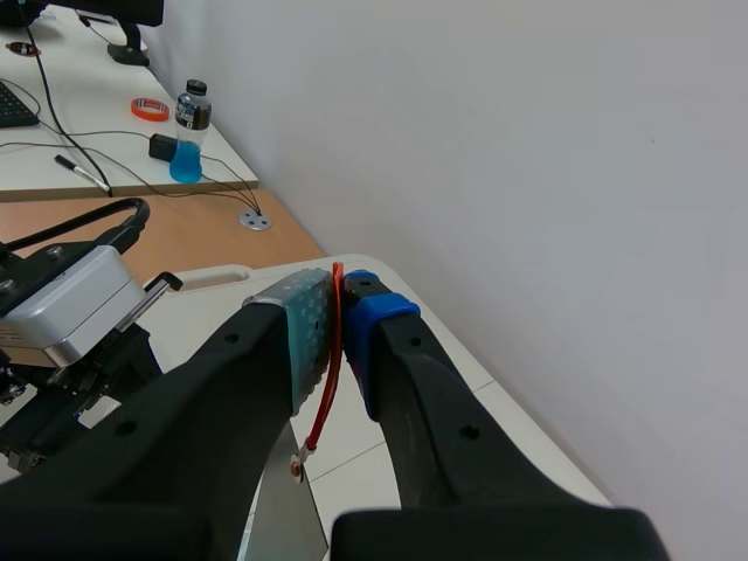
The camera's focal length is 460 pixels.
If this photo were flipped vertically, which side would the blue solution be on, left or right? Format: JSON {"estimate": "left"}
Which way should the blue solution slide to reach the nearer side edge of the photo, left or right? Format: JSON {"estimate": "left"}
